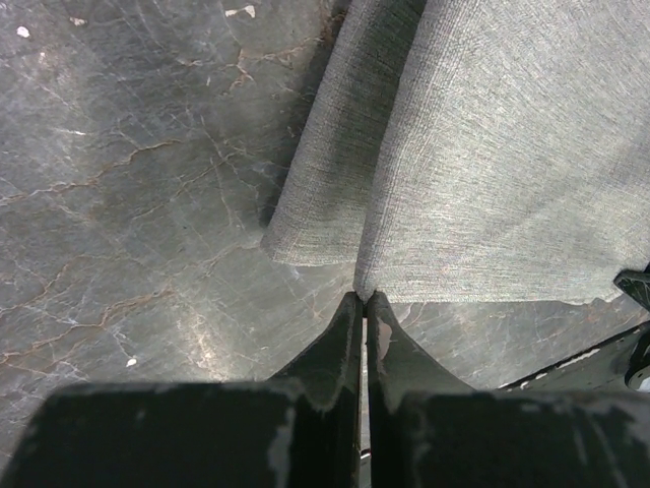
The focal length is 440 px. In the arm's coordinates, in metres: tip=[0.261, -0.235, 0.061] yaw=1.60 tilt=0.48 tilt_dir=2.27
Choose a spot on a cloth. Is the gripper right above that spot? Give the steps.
Cloth: at (520, 121)
Where the gripper would land: (326, 237)
Error right in the image: about 0.082 m
Error up in the image: about 0.042 m
Image right, in the arm's axes = (cos(yaw), sin(yaw)) = (cos(1.60), sin(1.60)) = (-0.029, 1.000)
Image up, in the arm's axes = (-sin(yaw), cos(yaw)) = (-1.000, -0.029)
Move = error right * image right + error up * image up = 0.082 * (-0.029, 1.000) + 0.042 * (-1.000, -0.029) = (-0.044, 0.081) m
Goal = tip + move = (0.261, -0.235) + (-0.044, 0.081) = (0.217, -0.154) m
Length of the move = sqrt((-0.044)^2 + 0.081^2) = 0.092 m
Lined up (within 0.02 m)? 0.092 >= 0.02, so no
